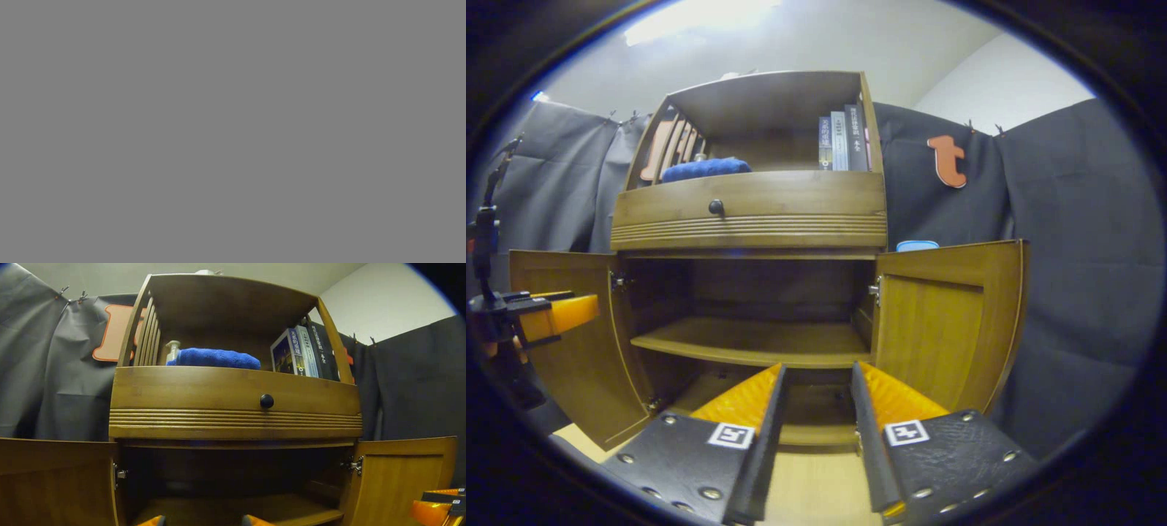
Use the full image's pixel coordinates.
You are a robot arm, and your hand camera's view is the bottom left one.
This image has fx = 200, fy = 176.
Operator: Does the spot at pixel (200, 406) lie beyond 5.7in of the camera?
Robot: yes
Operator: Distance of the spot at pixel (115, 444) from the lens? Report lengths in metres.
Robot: 0.273m
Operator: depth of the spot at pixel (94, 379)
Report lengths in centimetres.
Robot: 59.1cm
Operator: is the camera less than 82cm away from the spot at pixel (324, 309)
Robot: yes
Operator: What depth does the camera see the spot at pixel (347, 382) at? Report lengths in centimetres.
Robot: 45.3cm
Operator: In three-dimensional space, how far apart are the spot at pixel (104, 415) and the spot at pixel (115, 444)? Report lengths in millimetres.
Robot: 399mm
